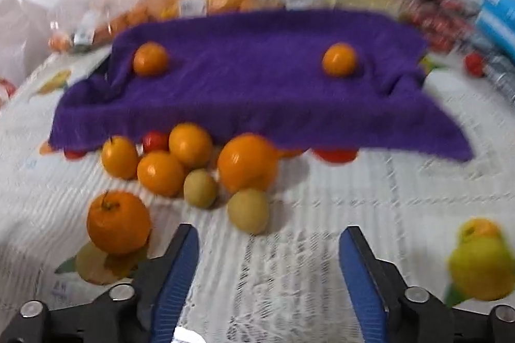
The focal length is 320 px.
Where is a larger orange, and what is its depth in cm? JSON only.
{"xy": [249, 159], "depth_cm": 19.9}
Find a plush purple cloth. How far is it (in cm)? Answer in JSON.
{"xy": [243, 73], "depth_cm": 33.1}
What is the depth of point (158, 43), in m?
0.40
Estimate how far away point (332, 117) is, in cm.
23.1
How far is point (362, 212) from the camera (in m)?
0.20
